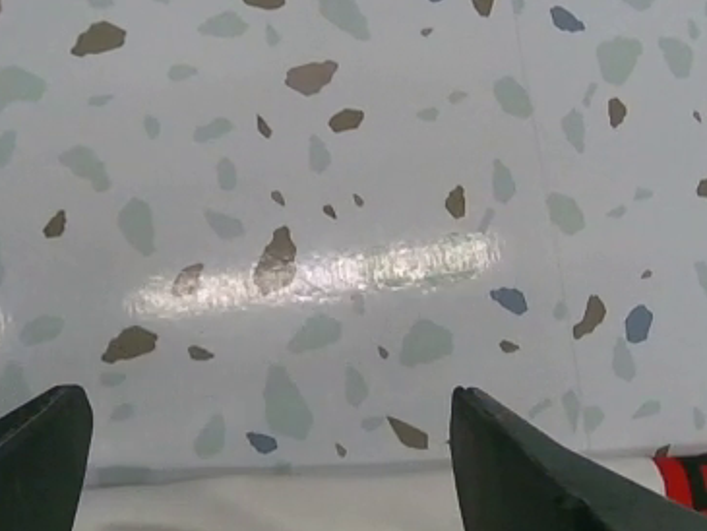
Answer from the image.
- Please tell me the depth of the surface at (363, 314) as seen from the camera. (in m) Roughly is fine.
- 0.28 meters.
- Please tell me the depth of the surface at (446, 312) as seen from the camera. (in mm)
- 286 millimeters.
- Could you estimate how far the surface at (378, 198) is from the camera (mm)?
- 284 millimeters.
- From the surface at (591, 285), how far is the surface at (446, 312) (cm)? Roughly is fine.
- 6 centimeters.
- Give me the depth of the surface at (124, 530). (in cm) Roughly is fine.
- 25 centimeters.
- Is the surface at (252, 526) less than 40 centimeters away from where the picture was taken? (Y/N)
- Y.
